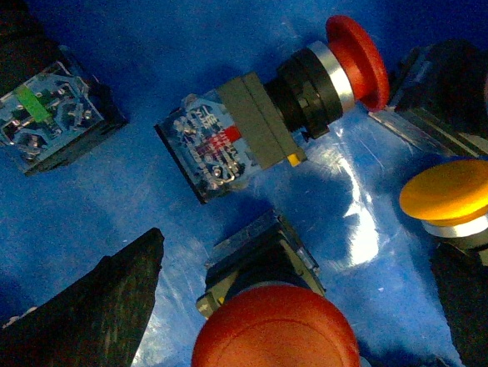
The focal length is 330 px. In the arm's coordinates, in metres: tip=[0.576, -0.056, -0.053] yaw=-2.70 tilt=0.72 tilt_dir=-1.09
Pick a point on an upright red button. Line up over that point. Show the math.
Upright red button: at (279, 334)
Where the gripper would land: (293, 241)
Error right in the image: about -0.005 m
Error up in the image: about -0.018 m
Image right, in the arm's axes = (cos(yaw), sin(yaw)) = (cos(-2.70), sin(-2.70)) = (-0.904, -0.427)
Image up, in the arm's axes = (-sin(yaw), cos(yaw)) = (0.427, -0.904)
Move = error right * image right + error up * image up = -0.005 * (-0.904, -0.427) + (-0.018) * (0.427, -0.904) = (-0.003, 0.018) m
Target = tip + move = (0.576, -0.056) + (-0.003, 0.018) = (0.573, -0.038) m
Length of the move = sqrt((-0.003)^2 + 0.018^2) = 0.018 m
Lined up before moving (within 0.02 m)? 0.018 < 0.02, so yes
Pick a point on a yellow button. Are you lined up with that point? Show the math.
Yellow button: at (455, 190)
Where the gripper would land: (293, 241)
Error right in the image: about 0.059 m
Error up in the image: about 0.020 m
Image right, in the arm's axes = (cos(yaw), sin(yaw)) = (cos(-2.70), sin(-2.70)) = (-0.904, -0.427)
Image up, in the arm's axes = (-sin(yaw), cos(yaw)) = (0.427, -0.904)
Move = error right * image right + error up * image up = 0.059 * (-0.904, -0.427) + 0.020 * (0.427, -0.904) = (-0.045, -0.043) m
Target = tip + move = (0.576, -0.056) + (-0.045, -0.043) = (0.531, -0.099) m
Length of the move = sqrt((-0.045)^2 + (-0.043)^2) = 0.062 m
Lined up (within 0.02 m)? 0.062 >= 0.02, so no
